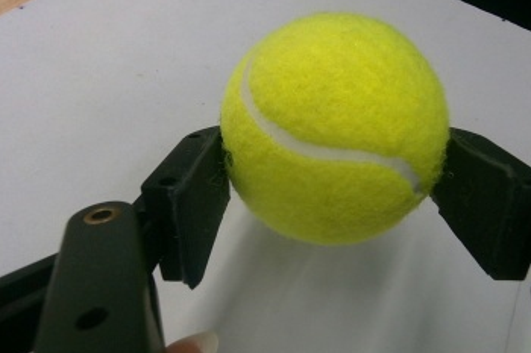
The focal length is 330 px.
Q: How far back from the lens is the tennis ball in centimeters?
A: approx. 6.5 cm
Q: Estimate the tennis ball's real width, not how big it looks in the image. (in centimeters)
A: approx. 5.4 cm
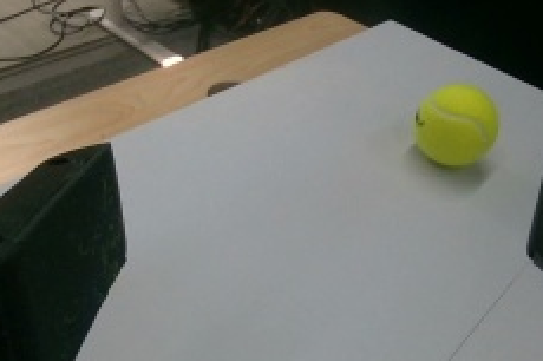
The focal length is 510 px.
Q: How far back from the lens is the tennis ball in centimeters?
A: approx. 38.9 cm
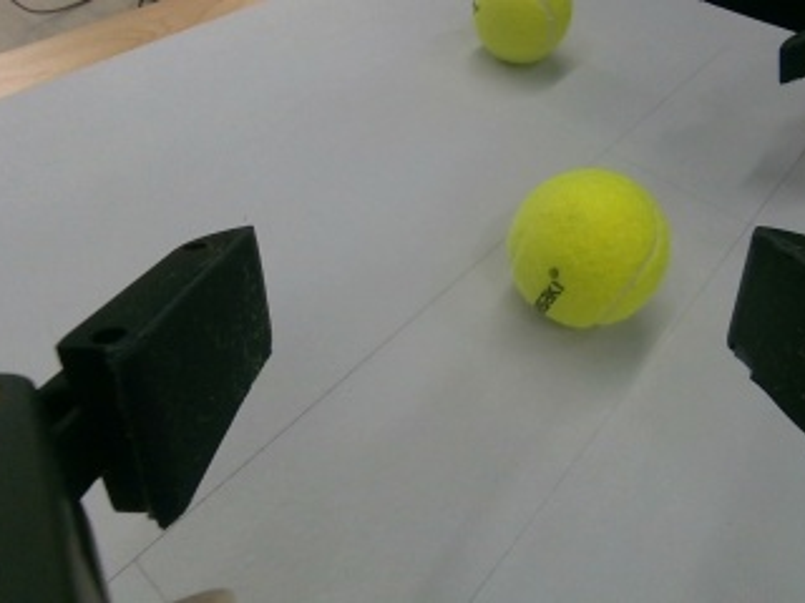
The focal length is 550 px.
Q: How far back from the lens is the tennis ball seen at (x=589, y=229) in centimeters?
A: approx. 20.1 cm
